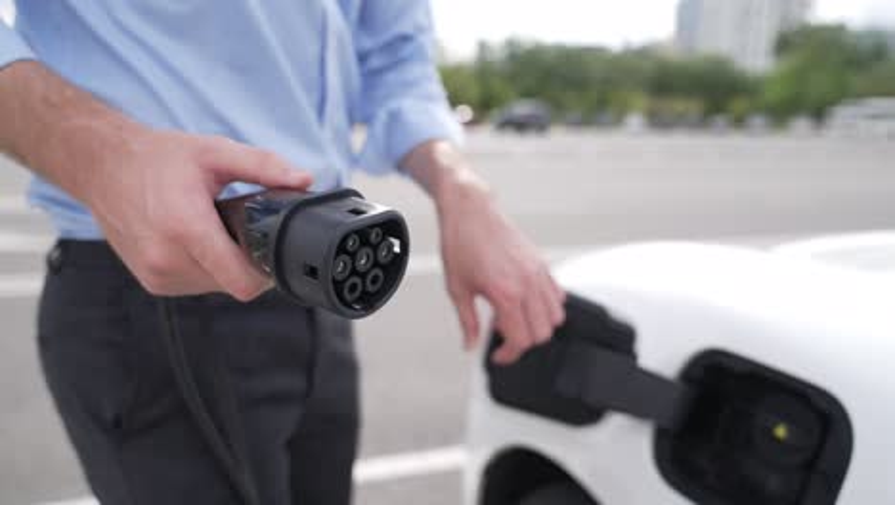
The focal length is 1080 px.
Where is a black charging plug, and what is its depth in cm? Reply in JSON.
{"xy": [324, 245], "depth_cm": 61.9}
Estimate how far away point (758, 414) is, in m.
0.904
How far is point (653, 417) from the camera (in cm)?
91.4
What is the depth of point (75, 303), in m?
0.836
